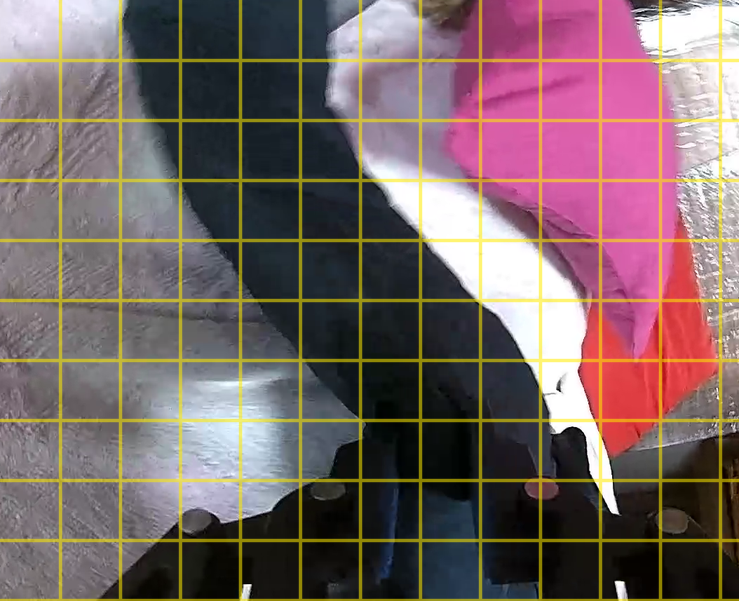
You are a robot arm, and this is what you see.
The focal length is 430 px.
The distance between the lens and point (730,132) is 21 inches.
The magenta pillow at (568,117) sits 8 inches from the camera.
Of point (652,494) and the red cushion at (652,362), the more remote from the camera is point (652,494).
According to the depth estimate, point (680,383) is 27 inches from the camera.
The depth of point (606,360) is 23 inches.
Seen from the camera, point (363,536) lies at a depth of 3 inches.
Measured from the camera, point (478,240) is 12 inches away.
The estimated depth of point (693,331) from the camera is 26 inches.
